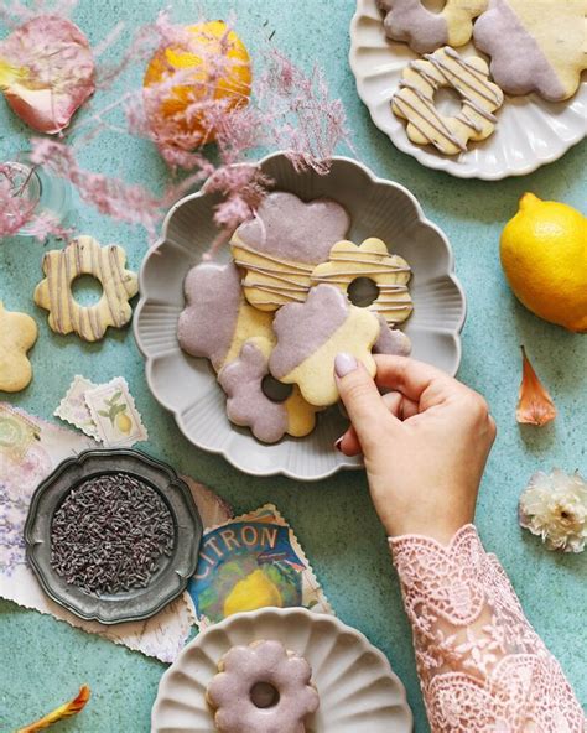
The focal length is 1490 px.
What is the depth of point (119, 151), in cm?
84.9
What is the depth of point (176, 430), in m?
0.847
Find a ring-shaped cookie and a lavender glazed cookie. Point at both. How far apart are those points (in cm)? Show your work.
Ring-shaped cookie: at (427, 110), depth: about 83.5 cm
Lavender glazed cookie: at (321, 342), depth: about 80.4 cm
Gap across the image: about 14.4 cm
Depth gap = 83.5 - 80.4 = 3.1 cm
Distance = sqrt(gap across the image^2 + depth gap^2) = sqrt(14.4^2 + 3.1^2) = 14.7 cm
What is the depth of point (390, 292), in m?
0.826
